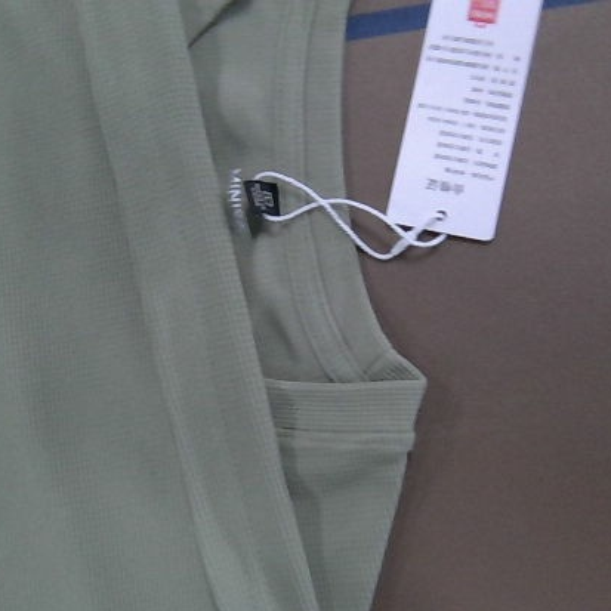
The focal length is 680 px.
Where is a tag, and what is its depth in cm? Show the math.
Position in the image: (478, 40)
Endpoints: (412, 100), (516, 122)
Size in the image = sqrt((516 - 412)**2 + (122 - 100)**2) = 106 px
True size ~ 4.0 cm
Depth = focal length * true size / size in the image = 680 * 4.0 / 106 = 25.7 cm
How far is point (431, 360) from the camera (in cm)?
25.4
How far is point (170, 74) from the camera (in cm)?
27.2
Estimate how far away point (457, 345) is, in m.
0.25
